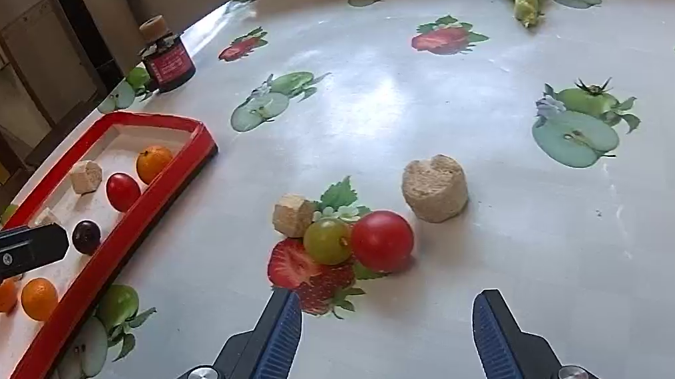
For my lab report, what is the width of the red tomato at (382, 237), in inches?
1.3
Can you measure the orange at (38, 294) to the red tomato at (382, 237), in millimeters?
263
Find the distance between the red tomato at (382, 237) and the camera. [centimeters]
20.0
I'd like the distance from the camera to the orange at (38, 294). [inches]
8.6
